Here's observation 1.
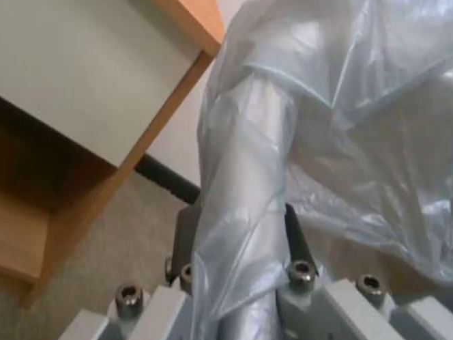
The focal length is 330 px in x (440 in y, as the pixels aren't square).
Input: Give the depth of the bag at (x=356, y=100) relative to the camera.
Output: 14.2 cm
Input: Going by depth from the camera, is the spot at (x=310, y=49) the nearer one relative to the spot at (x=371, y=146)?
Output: yes
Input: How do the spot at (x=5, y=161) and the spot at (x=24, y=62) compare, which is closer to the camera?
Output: the spot at (x=24, y=62)
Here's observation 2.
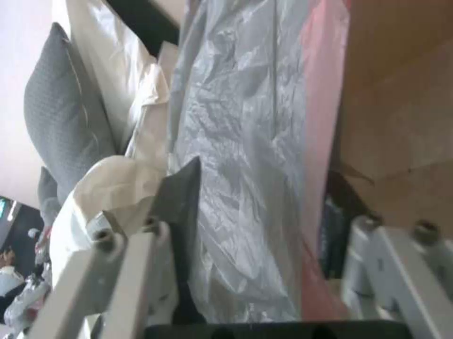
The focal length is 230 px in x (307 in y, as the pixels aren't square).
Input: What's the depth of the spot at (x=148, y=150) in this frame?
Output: 46.6 cm
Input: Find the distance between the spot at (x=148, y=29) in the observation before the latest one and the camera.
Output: 29.3 cm
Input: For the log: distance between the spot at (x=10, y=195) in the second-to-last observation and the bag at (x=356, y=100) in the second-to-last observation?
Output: 52.3 cm
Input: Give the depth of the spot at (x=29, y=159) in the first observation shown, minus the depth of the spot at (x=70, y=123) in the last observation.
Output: 9.2 cm
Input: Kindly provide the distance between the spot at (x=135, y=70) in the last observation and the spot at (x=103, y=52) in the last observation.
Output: 7.1 cm
